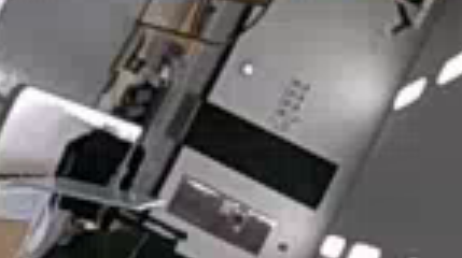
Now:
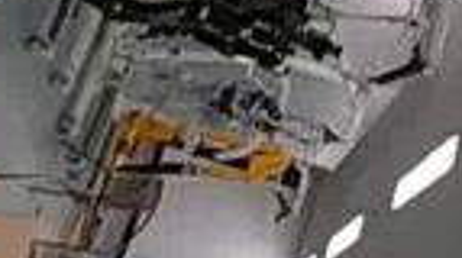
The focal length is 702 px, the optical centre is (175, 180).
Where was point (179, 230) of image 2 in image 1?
[288, 35]
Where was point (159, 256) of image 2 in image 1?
[264, 60]
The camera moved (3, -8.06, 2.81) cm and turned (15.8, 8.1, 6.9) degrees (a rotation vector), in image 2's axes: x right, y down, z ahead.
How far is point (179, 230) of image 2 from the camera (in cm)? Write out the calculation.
Same point in image 1: (288, 35)
Lens distortion: small
Corrected for the turn = (288, 35) rotated by (-15.8, -8.1, -6.9) degrees = (180, 225)
Shift in y = 225 - 230 = -5 px, too small to triangulate
Depth ≈ 826.3 cm
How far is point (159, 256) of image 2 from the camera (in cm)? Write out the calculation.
Same point in image 1: (264, 60)
Lens distortion: small
Corrected for the turn = (264, 60) rotated by (-15.8, -8.1, -6.9) degrees = (160, 251)
Shift in y = 251 - 256 = -5 px, too small to triangulate
Depth ≈ 819.9 cm
